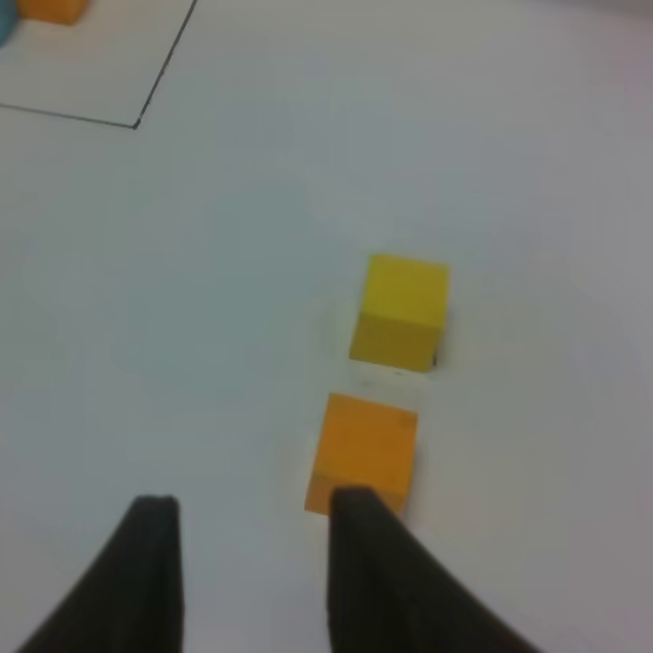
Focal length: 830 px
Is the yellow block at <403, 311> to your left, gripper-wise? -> Nope
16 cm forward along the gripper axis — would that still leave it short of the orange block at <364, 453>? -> Yep
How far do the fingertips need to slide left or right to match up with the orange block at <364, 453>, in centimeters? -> Roughly 6.1 cm to the right.
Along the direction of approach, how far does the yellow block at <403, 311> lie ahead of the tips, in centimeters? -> About 27.7 cm along the axis.
